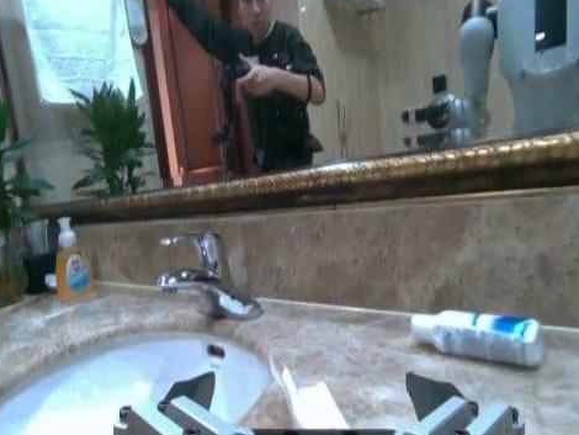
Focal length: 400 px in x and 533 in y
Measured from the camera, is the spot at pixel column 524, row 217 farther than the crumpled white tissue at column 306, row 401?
yes

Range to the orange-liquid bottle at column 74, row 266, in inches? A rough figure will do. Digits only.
41

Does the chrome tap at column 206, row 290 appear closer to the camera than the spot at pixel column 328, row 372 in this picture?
no

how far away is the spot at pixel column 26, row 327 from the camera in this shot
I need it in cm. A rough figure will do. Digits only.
86

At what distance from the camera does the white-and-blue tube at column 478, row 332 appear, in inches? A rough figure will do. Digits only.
17

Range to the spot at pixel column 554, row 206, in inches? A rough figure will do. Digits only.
19

